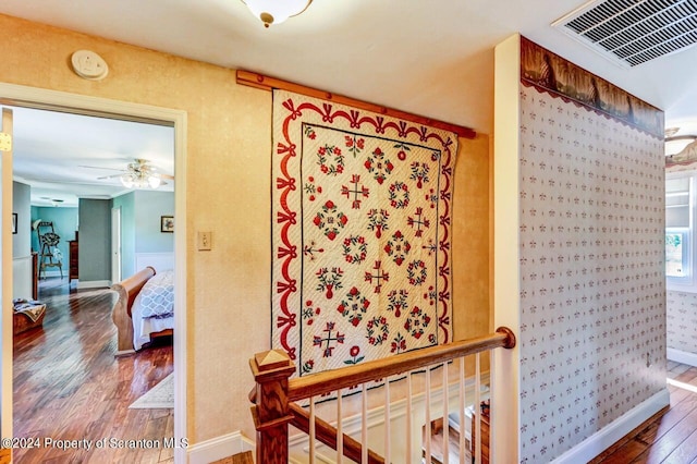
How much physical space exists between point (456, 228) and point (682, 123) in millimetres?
2301

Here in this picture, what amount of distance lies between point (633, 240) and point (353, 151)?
6.70 feet

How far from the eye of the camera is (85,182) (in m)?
5.52

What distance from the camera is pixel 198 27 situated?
1381 mm

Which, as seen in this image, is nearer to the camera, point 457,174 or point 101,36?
point 101,36

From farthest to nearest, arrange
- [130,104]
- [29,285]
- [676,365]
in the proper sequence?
[29,285] → [676,365] → [130,104]

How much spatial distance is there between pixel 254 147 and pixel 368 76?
831 millimetres

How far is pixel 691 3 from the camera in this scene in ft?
4.22

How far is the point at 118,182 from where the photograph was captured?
5566mm

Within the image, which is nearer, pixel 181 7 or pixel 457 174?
pixel 181 7

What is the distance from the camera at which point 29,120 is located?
250 centimetres

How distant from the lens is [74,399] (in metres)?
2.45

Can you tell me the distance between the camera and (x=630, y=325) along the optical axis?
2000mm

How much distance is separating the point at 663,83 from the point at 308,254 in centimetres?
266

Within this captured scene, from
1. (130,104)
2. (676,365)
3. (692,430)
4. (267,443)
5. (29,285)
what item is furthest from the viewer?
(29,285)

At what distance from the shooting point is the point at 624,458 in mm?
1729

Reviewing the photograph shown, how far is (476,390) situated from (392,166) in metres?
1.56

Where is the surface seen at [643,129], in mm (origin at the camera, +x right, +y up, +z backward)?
(2141, 748, -2143)

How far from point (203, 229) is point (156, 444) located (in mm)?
1542

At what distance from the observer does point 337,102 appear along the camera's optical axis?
2041 mm

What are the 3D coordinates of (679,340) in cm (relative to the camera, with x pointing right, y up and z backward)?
(361, -118, -322)

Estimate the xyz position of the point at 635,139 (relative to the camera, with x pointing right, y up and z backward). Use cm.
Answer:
(202, 65, -208)
